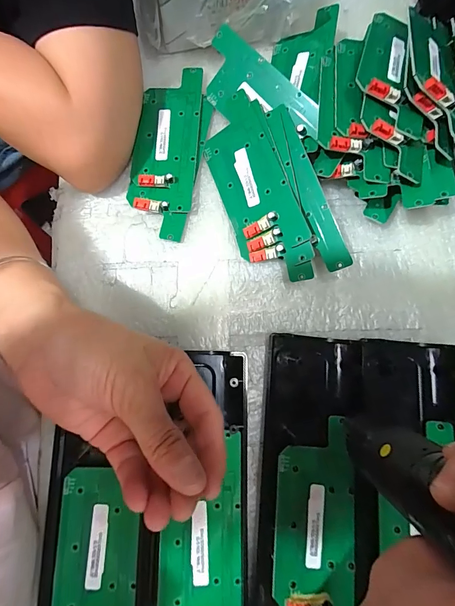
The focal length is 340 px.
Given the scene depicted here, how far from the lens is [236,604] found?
0.823 ft

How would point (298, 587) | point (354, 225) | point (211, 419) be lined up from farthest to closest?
point (354, 225), point (298, 587), point (211, 419)

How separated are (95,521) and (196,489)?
133 mm

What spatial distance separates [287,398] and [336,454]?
48 millimetres

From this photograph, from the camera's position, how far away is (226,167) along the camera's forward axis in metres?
0.27

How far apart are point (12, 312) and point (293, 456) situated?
0.676ft

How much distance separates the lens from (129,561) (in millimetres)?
250

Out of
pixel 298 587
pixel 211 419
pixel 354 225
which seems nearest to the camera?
pixel 211 419

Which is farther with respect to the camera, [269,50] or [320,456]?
[269,50]

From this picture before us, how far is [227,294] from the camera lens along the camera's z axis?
0.905ft

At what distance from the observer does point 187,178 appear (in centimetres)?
27.0

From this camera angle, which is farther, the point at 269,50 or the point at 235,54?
the point at 269,50

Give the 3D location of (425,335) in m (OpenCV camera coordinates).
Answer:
(0.153, 0.022, 0.282)

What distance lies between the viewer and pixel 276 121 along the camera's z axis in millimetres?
261

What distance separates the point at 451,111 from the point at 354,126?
0.06m

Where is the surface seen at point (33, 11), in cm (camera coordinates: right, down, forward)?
(-20.0, -30.2, 30.0)

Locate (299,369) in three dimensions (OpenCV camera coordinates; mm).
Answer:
(53, 48, 272)

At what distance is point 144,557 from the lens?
268 mm

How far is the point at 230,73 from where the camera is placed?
26.7 centimetres

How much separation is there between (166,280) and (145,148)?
0.12 m

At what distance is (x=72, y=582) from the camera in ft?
0.80

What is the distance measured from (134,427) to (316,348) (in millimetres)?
153

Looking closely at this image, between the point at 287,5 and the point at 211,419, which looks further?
the point at 287,5
